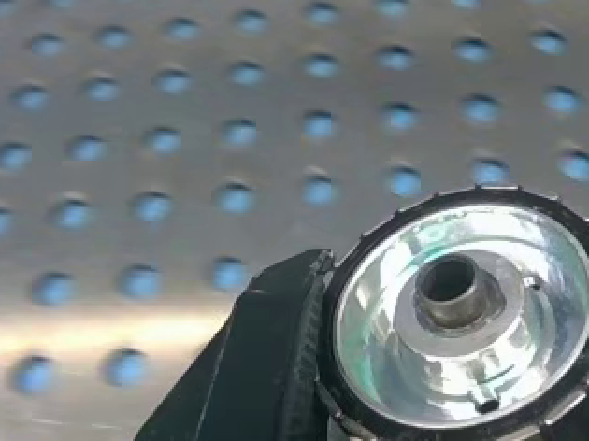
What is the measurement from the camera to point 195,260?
13.6 cm

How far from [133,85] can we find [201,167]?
0.099 feet

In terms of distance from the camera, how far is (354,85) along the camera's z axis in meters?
0.15

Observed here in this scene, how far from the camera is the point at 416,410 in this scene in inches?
3.22

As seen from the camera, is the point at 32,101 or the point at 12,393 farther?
the point at 32,101

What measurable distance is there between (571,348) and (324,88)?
0.09 m

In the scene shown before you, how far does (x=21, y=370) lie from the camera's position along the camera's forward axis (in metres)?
0.13

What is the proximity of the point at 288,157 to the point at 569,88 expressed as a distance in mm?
56

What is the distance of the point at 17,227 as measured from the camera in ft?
0.49

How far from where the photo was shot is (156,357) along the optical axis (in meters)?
0.13

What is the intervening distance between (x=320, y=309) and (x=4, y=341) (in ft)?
0.23

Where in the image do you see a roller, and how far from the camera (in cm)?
(470,344), 8.1 cm

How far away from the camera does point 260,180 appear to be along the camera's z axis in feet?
0.47

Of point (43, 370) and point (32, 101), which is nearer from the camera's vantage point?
point (43, 370)

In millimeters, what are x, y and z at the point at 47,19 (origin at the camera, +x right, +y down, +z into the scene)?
(-59, -49, 185)

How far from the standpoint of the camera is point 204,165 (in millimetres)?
148

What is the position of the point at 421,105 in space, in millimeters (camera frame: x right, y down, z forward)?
(25, -23, 145)

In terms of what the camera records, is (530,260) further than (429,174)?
No
